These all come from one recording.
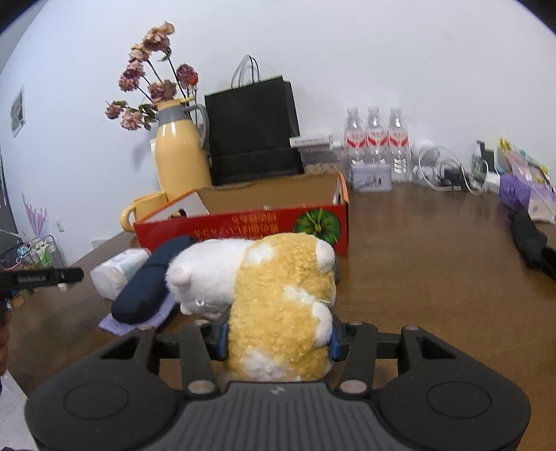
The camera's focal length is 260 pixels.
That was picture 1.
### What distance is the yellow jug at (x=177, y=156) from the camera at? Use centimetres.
58.7 cm.

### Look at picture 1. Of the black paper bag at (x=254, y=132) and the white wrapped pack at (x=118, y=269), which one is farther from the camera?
The black paper bag.

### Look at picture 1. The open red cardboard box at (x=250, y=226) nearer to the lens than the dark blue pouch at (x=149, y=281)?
No.

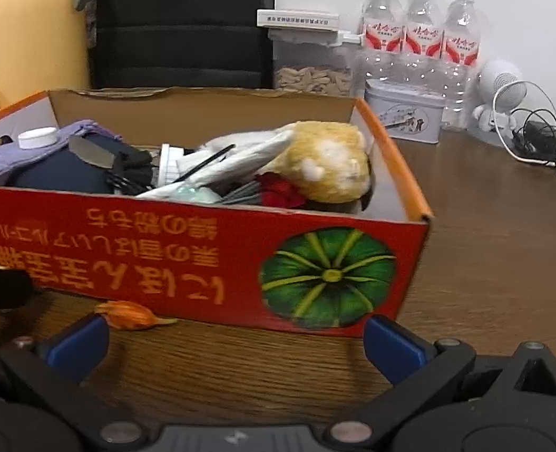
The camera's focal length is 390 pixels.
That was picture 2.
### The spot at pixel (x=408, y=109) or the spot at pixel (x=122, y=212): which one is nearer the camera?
The spot at pixel (x=122, y=212).

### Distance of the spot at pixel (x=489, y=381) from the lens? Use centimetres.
8.0 cm.

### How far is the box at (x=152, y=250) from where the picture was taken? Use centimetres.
16.7 cm.

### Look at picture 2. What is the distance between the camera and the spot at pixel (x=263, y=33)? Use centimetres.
46.6 cm.

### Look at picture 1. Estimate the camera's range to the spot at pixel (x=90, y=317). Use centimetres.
26.9 cm.

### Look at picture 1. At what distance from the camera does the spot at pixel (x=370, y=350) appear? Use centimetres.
7.5 cm.

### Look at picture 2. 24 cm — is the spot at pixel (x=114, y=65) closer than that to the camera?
No.

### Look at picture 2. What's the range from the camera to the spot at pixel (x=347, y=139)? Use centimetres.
24.4 cm.

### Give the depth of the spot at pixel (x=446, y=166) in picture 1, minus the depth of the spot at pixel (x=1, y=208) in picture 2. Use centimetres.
45.7 cm.

